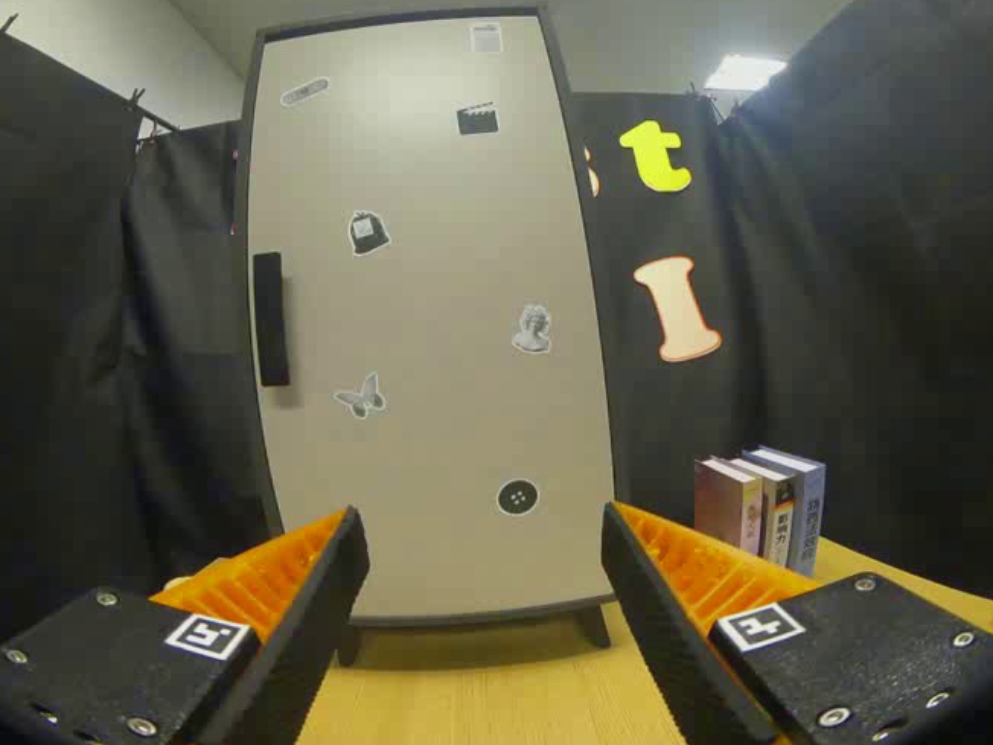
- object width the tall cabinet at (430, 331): 32.4 centimeters
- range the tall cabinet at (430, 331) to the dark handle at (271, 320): 14.7 centimeters
